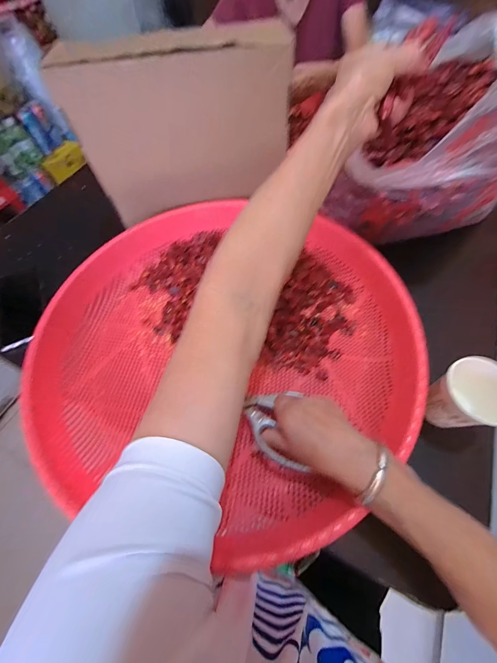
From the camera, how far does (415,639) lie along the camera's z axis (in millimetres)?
831

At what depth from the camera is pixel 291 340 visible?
39.6 centimetres

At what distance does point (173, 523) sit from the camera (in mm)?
126

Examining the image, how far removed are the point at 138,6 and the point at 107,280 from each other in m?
1.738

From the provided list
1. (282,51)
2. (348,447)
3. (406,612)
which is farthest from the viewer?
(406,612)

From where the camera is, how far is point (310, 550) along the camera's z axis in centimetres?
24.1

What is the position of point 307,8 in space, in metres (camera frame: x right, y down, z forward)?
(0.165, -0.908, 0.736)

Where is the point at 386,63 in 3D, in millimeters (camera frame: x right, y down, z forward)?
(127, -245, 240)

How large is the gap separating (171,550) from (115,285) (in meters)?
0.444

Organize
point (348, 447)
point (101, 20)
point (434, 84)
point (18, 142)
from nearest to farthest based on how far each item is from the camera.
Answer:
point (348, 447)
point (434, 84)
point (18, 142)
point (101, 20)

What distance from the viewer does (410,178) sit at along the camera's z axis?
1.039ft

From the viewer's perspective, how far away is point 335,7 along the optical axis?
71.9cm

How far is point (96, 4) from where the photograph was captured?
4.283 ft

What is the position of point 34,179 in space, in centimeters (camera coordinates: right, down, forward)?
(-92.0, -65.1, 112.6)

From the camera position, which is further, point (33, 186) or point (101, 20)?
point (101, 20)

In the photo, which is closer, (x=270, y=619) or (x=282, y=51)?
(x=270, y=619)

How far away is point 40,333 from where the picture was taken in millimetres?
364

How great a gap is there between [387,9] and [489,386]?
1.659 m

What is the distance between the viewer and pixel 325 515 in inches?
11.09

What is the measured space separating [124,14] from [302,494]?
7.654 ft

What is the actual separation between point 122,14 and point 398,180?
2.064m

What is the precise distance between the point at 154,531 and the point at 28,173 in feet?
5.012

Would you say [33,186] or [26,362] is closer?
[26,362]
